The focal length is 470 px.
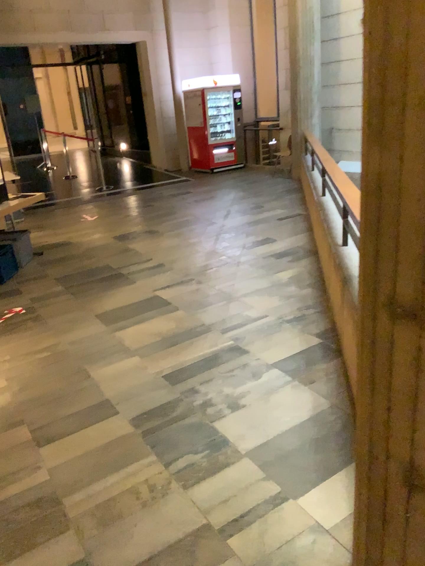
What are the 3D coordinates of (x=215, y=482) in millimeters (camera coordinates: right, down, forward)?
(14, 898, 2057)

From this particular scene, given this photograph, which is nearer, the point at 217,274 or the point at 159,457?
the point at 159,457

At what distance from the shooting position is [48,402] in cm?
274

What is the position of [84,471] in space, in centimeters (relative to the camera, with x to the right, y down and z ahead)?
(-59, 91, 219)

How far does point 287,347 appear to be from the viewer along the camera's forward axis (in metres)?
3.10

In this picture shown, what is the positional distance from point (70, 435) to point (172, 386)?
2.08ft

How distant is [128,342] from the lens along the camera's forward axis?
337 centimetres

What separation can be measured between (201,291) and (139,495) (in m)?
2.26

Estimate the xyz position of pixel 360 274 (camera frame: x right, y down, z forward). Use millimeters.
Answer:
(351, -6, 1105)

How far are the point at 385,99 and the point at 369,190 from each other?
0.19 m

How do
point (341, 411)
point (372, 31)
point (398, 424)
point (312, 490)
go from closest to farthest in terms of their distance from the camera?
point (372, 31), point (398, 424), point (312, 490), point (341, 411)

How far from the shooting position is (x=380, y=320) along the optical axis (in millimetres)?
1060

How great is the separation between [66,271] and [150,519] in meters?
3.46

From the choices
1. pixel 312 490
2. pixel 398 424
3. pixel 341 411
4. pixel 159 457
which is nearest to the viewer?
pixel 398 424

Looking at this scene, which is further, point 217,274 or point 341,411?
point 217,274

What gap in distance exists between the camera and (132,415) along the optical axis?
256cm

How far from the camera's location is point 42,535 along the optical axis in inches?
74.1

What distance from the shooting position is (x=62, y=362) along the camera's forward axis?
10.4ft

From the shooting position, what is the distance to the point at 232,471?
6.92 feet

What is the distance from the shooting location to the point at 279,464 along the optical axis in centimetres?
211

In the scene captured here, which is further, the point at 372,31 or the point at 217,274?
the point at 217,274

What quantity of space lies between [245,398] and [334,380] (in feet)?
1.72

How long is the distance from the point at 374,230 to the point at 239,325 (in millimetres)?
2492
